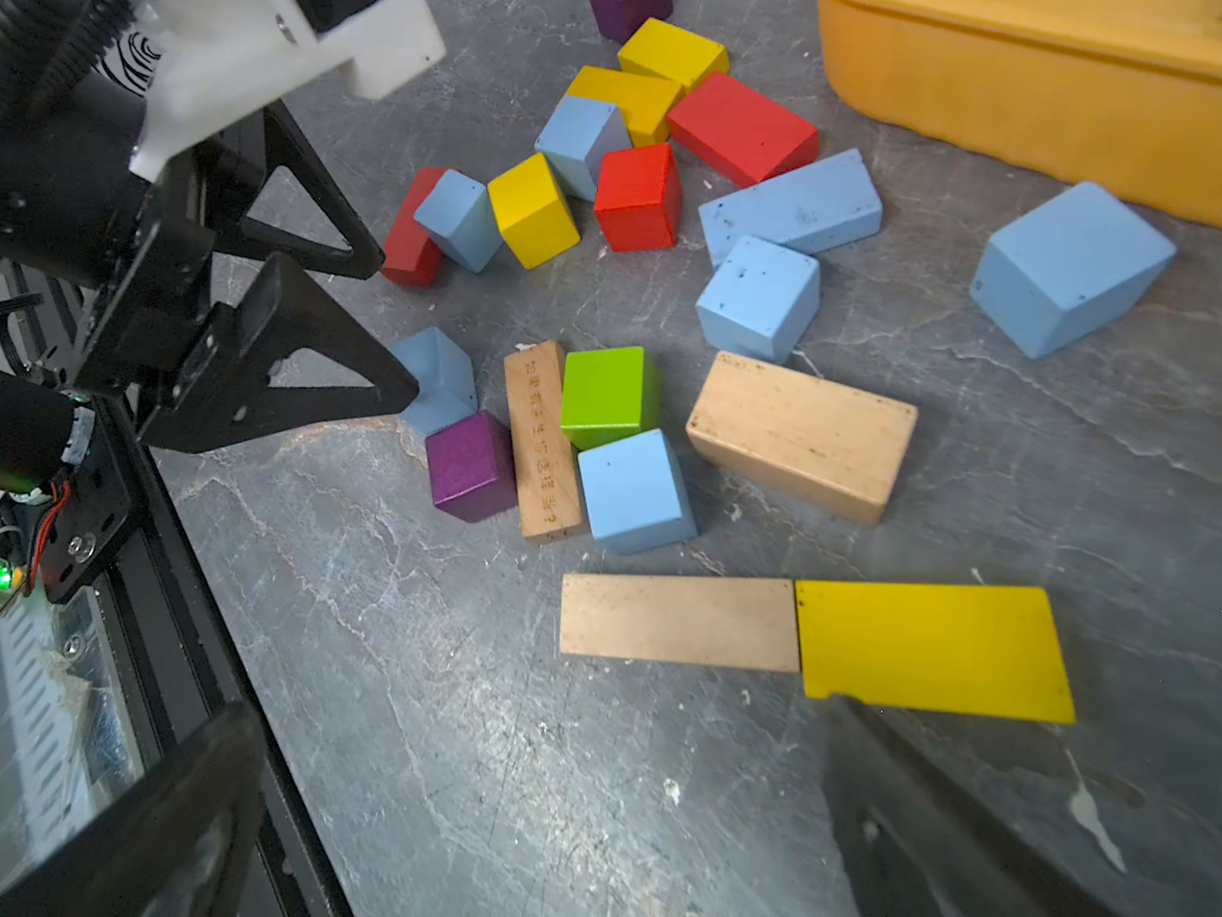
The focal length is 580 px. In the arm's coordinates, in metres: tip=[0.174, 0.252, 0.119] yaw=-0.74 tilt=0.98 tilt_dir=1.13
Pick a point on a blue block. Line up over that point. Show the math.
Blue block: at (817, 208)
Going straight down, the gripper lands at: (678, 717)
Error right in the image ≈ 0.070 m
Error up in the image ≈ 0.157 m
Image right, in the arm's axes = (cos(yaw), sin(yaw)) = (cos(-0.74), sin(-0.74)) = (0.738, -0.674)
Image up, in the arm's axes = (-sin(yaw), cos(yaw)) = (0.674, 0.738)
Move = error right × image right + error up × image up = 0.070 × (0.738, -0.674) + 0.157 × (0.674, 0.738) = (0.157, 0.069) m
Target = tip + move = (0.174, 0.252) + (0.157, 0.069) = (0.331, 0.321) m
Distance to move = √(0.157² + 0.069²) = 0.171 m
Already lined up (within 0.02 m)? 0.171 ≥ 0.02, so no
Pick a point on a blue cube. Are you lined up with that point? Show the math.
Blue cube: at (433, 359)
Going straight down, the gripper lands at: (678, 717)
Error right in the image ≈ -0.085 m
Error up in the image ≈ 0.124 m
Image right, in the arm's axes = (cos(yaw), sin(yaw)) = (cos(-0.74), sin(-0.74)) = (0.738, -0.674)
Image up, in the arm's axes = (-sin(yaw), cos(yaw)) = (0.674, 0.738)
Move = error right × image right + error up × image up = -0.085 × (0.738, -0.674) + 0.124 × (0.674, 0.738) = (0.021, 0.149) m
Target = tip + move = (0.174, 0.252) + (0.021, 0.149) = (0.195, 0.401) m
Distance to move = √(0.021² + 0.149²) = 0.150 m
Lined up (within 0.02 m)? 0.150 ≥ 0.02, so no
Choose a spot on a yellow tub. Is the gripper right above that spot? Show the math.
Yellow tub: at (1024, 32)
Going straight down, the gripper lands at: (678, 717)
Error right in the image ≈ 0.121 m
Error up in the image ≈ 0.154 m
Image right, in the arm's axes = (cos(yaw), sin(yaw)) = (cos(-0.74), sin(-0.74)) = (0.738, -0.674)
Image up, in the arm's axes = (-sin(yaw), cos(yaw)) = (0.674, 0.738)
Move = error right × image right + error up × image up = 0.121 × (0.738, -0.674) + 0.154 × (0.674, 0.738) = (0.193, 0.032) m
Target = tip + move = (0.174, 0.252) + (0.193, 0.032) = (0.367, 0.284) m
Distance to move = √(0.193² + 0.032²) = 0.196 m
Lined up (within 0.02 m)? 0.196 ≥ 0.02, so no
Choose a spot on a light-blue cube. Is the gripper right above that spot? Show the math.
Light-blue cube: at (1070, 265)
Going straight down, the gripper lands at: (678, 717)
Error right in the image ≈ 0.126 m
Error up in the image ≈ 0.107 m
Image right, in the arm's axes = (cos(yaw), sin(yaw)) = (cos(-0.74), sin(-0.74)) = (0.738, -0.674)
Image up, in the arm's axes = (-sin(yaw), cos(yaw)) = (0.674, 0.738)
Move = error right × image right + error up × image up = 0.126 × (0.738, -0.674) + 0.107 × (0.674, 0.738) = (0.165, -0.006) m
Target = tip + move = (0.174, 0.252) + (0.165, -0.006) = (0.339, 0.246) m
Distance to move = √(0.165² + (-0.006)²) = 0.165 m
Lined up (within 0.02 m)? 0.165 ≥ 0.02, so no
